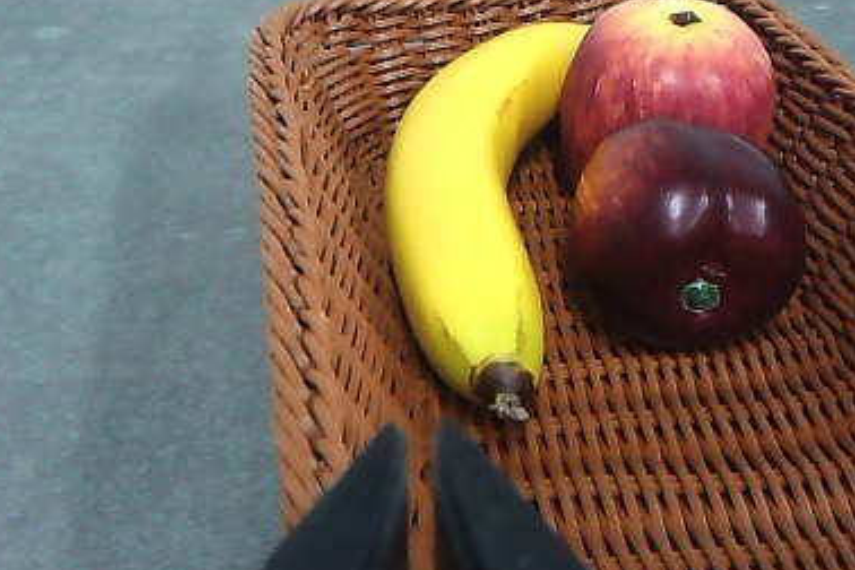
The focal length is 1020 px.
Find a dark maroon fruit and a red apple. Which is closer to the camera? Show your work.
Dark maroon fruit: pixel (688, 236), depth ≈ 26.9 cm
Red apple: pixel (670, 71), depth ≈ 31.5 cm
Depths: 26.9 < 31.5
Closer to the camera: dark maroon fruit
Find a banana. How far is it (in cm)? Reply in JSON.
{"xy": [462, 231], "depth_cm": 28.2}
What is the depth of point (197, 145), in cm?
41.5
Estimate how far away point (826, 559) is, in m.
0.237
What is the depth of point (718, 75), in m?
0.316
